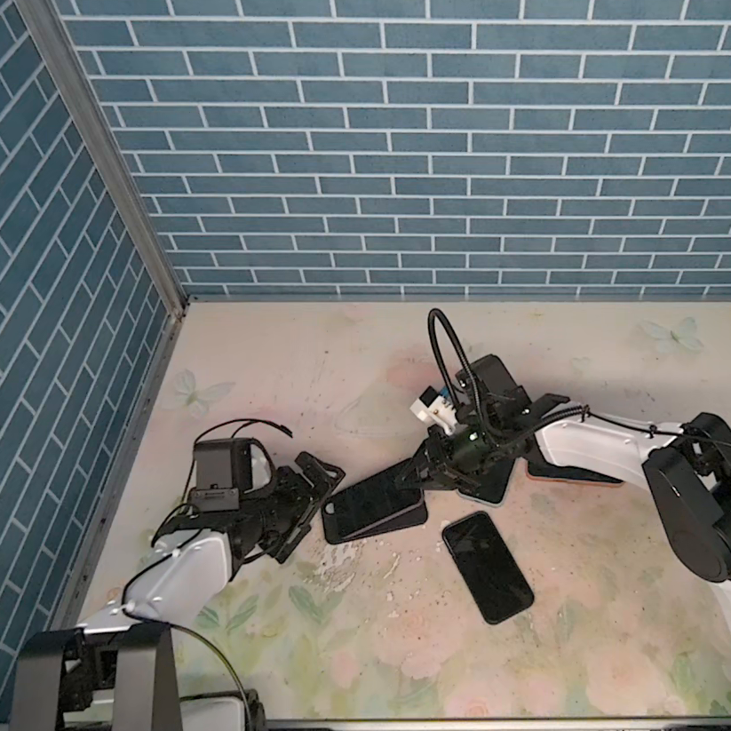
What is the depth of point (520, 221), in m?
1.126
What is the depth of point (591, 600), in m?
0.882
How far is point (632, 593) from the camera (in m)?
0.886
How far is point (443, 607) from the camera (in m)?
0.872
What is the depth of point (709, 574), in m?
0.584
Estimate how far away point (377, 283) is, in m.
1.253
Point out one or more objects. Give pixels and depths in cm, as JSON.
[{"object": "black phone face up", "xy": [496, 585], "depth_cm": 88.7}]
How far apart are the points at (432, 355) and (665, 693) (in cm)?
52.2
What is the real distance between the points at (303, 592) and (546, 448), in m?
0.406
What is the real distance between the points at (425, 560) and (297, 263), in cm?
60.4
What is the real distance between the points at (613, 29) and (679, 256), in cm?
44.5
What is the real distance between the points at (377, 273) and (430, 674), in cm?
70.6
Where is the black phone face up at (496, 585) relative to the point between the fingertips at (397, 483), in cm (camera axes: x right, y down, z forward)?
13.6, 13.4, -2.4
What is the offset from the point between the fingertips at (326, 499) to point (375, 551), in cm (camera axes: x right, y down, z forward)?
6.6, 7.6, 1.5
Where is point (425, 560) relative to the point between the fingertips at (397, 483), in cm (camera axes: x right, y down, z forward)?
3.8, 10.8, 0.1
